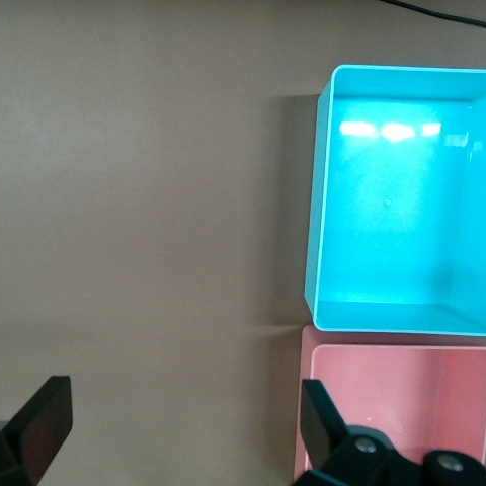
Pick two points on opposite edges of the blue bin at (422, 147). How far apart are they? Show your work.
Physical size: about 32.4 cm
Edges: (410, 332), (429, 67)
Size in pixels = sqrt((429 - 410)^2 + (332 - 67)^2) = 266 px
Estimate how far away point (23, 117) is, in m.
0.554
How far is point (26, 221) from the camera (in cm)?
57.4
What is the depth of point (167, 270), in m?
0.583
